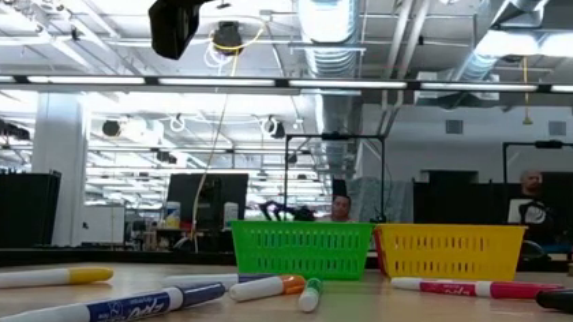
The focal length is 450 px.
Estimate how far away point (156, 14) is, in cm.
30.3
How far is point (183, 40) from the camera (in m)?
0.34
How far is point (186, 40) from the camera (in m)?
0.34
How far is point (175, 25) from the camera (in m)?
0.31
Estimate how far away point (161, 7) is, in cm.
31.6
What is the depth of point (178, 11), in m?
0.33
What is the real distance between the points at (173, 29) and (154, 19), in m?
0.01
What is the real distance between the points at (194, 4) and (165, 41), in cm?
3.6
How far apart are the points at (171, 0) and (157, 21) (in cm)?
1.7
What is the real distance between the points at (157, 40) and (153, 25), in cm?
1.2
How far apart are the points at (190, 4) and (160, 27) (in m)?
0.03
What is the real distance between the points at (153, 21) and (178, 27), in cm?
1.7
